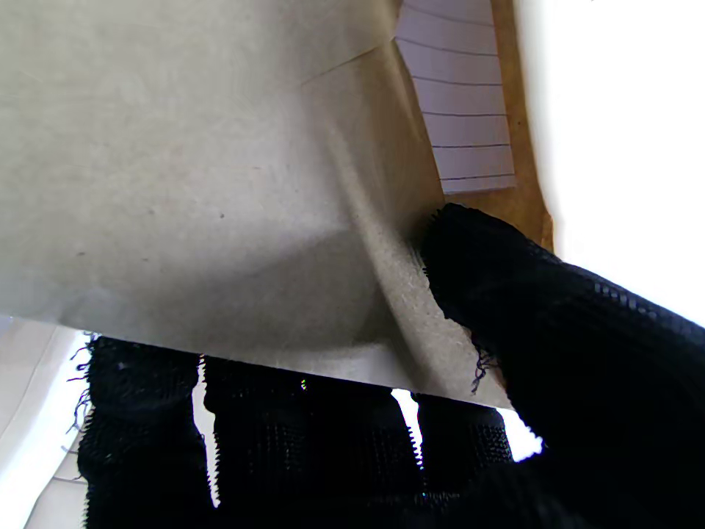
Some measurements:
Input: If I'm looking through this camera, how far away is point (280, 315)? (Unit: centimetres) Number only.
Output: 9.0
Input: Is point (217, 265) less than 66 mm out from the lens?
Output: No
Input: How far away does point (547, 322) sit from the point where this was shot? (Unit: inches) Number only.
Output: 2.4
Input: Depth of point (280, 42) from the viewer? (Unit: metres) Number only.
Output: 0.079
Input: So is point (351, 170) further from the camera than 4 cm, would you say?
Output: Yes
